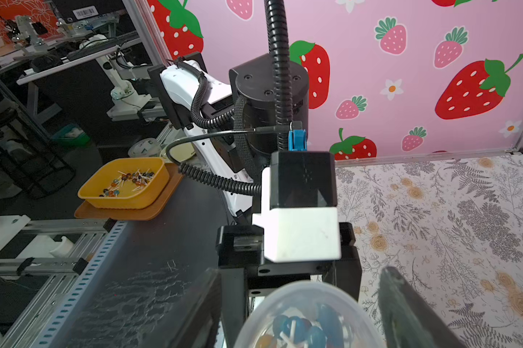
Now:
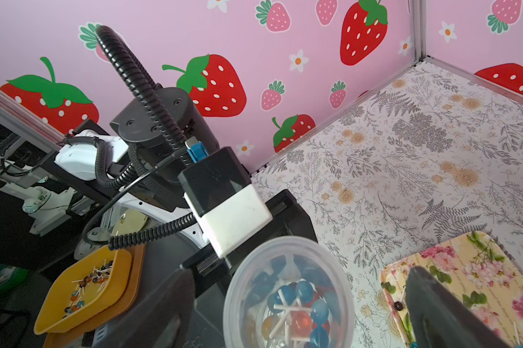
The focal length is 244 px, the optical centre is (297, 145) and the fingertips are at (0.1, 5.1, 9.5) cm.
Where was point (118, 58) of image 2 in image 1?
[275, 14]
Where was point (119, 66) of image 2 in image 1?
[272, 22]
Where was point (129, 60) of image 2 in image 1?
[283, 19]
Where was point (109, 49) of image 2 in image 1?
[272, 2]
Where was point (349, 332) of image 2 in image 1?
out of view
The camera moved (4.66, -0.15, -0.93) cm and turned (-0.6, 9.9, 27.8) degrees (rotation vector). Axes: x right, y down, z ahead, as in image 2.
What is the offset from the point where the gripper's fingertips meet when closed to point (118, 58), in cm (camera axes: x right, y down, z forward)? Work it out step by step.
In image 1: (275, 14)
Lens distortion: small, but non-square pixels can throw off triangulation
Estimated depth ≈ 15.6 cm
Right of the camera ≈ -11.5 cm
Down from the camera ≈ -5.2 cm
From the fingertips = (right, down, depth) - fingertips = (-11.5, -5.2, 15.6) - (0.1, 5.1, 9.5) = (-11.6, -10.3, 6.1) cm
Would the fingertips close on that exact spot? no
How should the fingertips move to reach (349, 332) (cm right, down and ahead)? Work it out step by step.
In image 1: out of view, so can't triangulate
Estimated depth ≈ 11.4 cm
Right of the camera ≈ 2.4 cm
Down from the camera ≈ 8.2 cm
From the fingertips = (right, down, depth) - fingertips = (2.4, 8.2, 11.4) - (0.1, 5.1, 9.5) = (2.3, 3.1, 1.9) cm
Would the fingertips close on that exact spot? no
